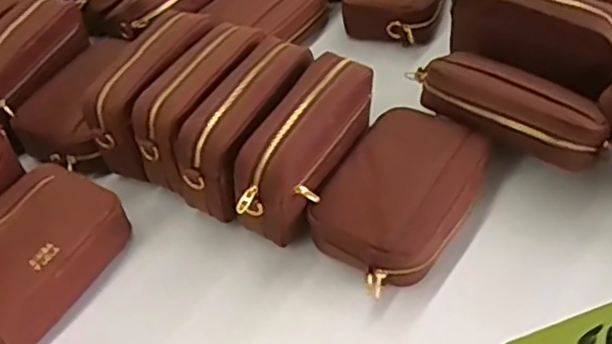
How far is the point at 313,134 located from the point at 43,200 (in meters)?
0.269

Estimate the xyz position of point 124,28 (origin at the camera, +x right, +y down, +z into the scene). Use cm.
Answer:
(-22.5, -17.7, 78.7)

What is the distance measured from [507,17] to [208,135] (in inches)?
13.94

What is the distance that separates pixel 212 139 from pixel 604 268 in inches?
14.84

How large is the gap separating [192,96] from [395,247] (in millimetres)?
245

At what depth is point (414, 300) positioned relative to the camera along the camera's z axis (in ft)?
1.920

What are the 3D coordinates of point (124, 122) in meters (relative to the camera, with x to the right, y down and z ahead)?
(-0.183, -0.049, 0.640)

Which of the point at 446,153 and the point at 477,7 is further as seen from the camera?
the point at 477,7

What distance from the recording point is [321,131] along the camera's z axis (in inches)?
23.14

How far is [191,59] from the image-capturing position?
2.172 ft

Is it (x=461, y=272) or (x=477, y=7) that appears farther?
(x=477, y=7)

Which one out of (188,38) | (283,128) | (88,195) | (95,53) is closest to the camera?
(283,128)

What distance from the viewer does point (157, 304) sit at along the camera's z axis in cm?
64.5

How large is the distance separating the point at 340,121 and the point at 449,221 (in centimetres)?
14.0

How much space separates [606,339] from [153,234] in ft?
1.619

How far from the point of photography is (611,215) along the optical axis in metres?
0.617

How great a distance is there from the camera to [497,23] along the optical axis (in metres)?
0.705

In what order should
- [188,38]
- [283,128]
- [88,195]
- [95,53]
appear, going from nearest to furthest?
[283,128]
[88,195]
[188,38]
[95,53]

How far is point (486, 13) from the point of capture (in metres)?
0.705

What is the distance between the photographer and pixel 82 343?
630 mm

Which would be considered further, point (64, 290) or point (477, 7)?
point (477, 7)

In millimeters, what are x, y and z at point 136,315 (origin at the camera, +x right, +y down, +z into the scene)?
(-171, 145, 642)

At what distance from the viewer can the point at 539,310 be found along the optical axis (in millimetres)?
560
